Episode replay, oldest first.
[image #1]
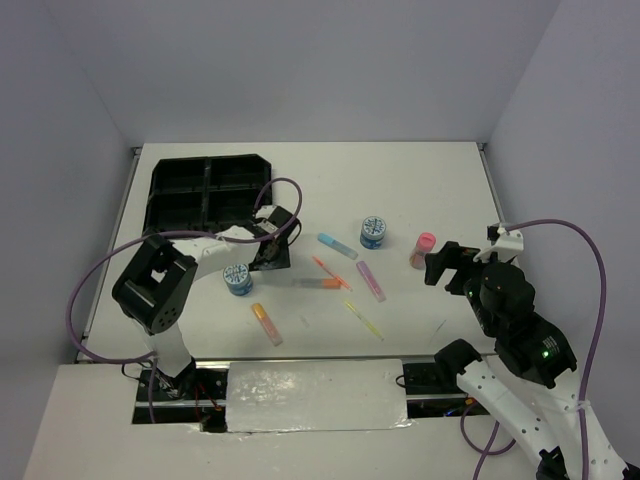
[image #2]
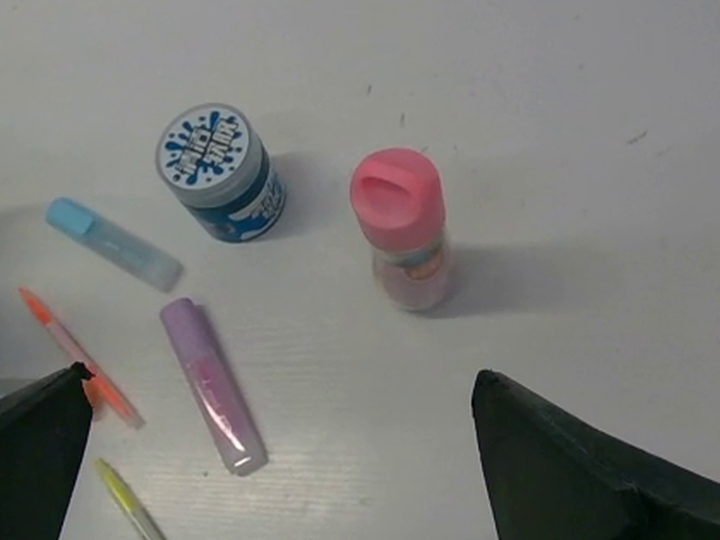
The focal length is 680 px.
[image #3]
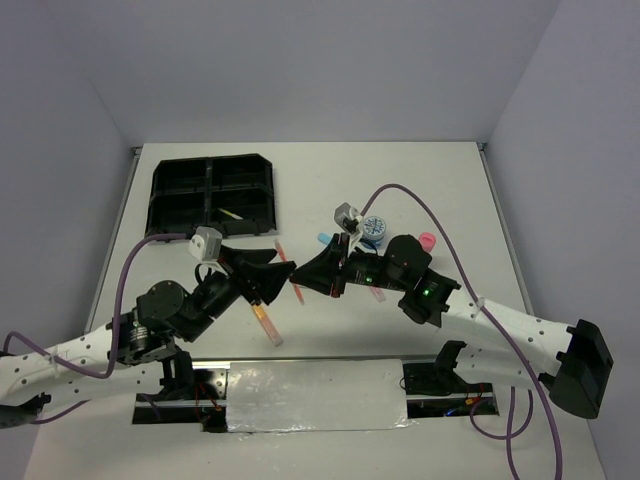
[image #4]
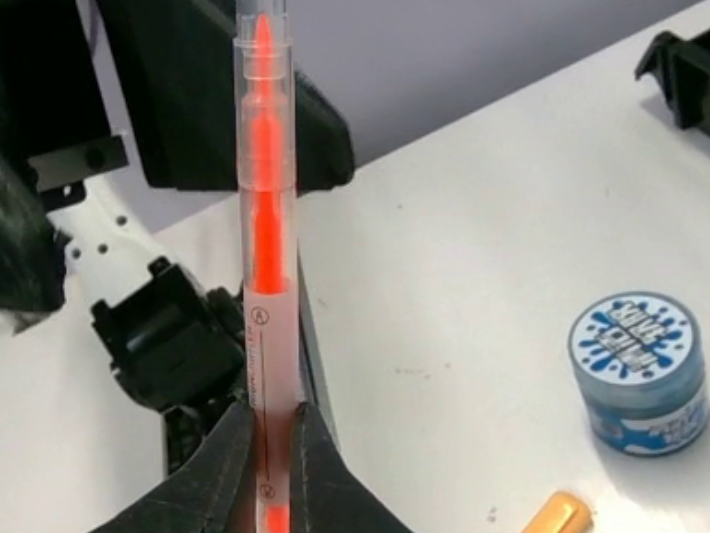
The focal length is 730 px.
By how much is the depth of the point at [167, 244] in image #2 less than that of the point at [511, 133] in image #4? 19.7 cm
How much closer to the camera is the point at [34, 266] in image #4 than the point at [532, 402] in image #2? 2.3 cm
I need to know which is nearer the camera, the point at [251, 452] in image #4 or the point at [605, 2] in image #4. the point at [251, 452] in image #4
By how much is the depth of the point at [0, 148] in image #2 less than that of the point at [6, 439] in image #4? 12.1 cm
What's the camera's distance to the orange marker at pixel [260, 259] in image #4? 12.6 cm
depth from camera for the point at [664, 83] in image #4 55.9 cm
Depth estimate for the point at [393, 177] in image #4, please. 68.6 cm
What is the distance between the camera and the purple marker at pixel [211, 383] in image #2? 40.4 cm
